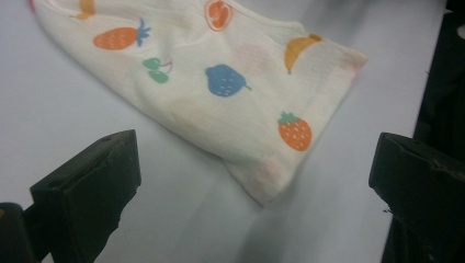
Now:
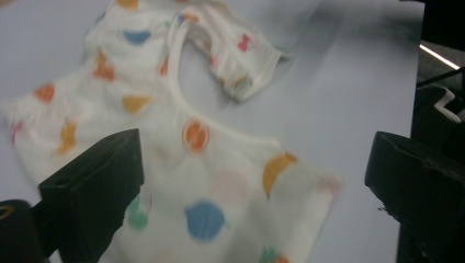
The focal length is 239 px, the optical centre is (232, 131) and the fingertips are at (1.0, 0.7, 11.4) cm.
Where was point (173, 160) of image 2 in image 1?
[195, 31]
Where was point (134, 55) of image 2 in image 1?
out of view
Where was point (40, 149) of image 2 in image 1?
[59, 12]
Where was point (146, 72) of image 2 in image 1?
out of view
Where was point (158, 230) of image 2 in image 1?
[179, 85]
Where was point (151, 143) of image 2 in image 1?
[173, 11]
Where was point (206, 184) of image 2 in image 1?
[227, 55]
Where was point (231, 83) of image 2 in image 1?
out of view
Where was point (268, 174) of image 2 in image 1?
[290, 51]
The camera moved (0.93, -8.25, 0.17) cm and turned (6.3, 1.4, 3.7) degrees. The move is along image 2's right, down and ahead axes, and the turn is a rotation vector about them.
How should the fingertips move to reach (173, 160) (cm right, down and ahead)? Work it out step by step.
Same point in image 1: (195, 31)
Lens distortion: small
Without the rotation = (195, 31) rotated by (-6.3, -1.4, -3.7) degrees = (185, 63)
Disparity in y = 63 − 160 = -97 px
Pixels from centre = 63 − 131 = -68 px
Depth = (focal length × move down − pixels from centre × move ahead) ÷ disparity = (239 × (-8.25) − (-68) × 0.17) ÷ (-97) = (-1971.75 − (-11.56)) ÷ (-97) = -1960.19 ÷ (-97) = 20.2 cm
Right of the camera = (x − centre x) × depth ÷ focal length = (173 − 232) × 20.2 ÷ 239 = -5.0 cm
Down from the camera = (y − centre y) × depth ÷ focal length = (160 − 131) × 20.2 ÷ 239 = 2.5 cm
From the fingertips = (right, down, depth) − fingertips = (-5.0, 2.5, 20.2) − (1.0, 0.7, 11.4) = (-6.0, 1.8, 8.8) cm
If I closed now, would that point be between the fingertips? no
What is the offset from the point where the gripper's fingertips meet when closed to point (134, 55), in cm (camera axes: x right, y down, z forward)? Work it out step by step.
Same point in image 1: out of view, so can't triangulate
Estimated depth ≈ 25.6 cm
Right of the camera ≈ -10.6 cm
Down from the camera ≈ -8.3 cm
From the fingertips = (right, down, depth) − fingertips = (-10.6, -8.3, 25.6) − (1.0, 0.7, 11.4) = (-11.6, -9.0, 14.2) cm
If I closed now, would that point be between the fingertips? no
